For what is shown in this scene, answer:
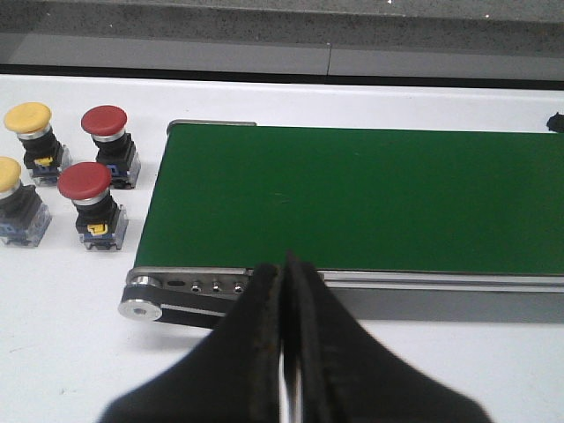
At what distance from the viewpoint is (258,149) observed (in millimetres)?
370

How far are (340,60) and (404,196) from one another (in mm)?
259

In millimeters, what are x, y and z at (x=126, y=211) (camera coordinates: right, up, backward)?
(-147, -18, -408)

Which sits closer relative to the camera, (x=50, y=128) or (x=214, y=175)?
(x=214, y=175)

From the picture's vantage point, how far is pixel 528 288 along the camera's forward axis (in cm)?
30.4

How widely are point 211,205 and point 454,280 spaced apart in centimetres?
18.0

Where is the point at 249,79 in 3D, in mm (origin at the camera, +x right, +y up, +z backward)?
(-43, 145, -559)

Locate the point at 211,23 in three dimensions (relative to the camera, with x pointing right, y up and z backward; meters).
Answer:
(-0.080, 0.191, -0.493)

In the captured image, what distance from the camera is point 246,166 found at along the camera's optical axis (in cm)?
35.6

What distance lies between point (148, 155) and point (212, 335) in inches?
15.93

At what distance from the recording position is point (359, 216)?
0.325m

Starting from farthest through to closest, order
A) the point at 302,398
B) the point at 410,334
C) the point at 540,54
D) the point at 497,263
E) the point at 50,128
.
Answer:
the point at 540,54
the point at 50,128
the point at 410,334
the point at 497,263
the point at 302,398

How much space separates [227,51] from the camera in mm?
526

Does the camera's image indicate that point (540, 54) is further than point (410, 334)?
Yes

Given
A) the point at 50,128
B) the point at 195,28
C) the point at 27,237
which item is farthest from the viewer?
the point at 195,28

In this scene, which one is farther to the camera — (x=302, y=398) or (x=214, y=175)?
(x=214, y=175)

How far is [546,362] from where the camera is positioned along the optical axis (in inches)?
12.74

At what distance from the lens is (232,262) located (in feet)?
0.963

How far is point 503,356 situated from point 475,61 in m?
0.366

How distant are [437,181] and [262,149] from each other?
14.7cm

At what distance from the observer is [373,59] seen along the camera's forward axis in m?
0.537

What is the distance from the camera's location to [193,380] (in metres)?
0.063

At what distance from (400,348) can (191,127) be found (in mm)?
250
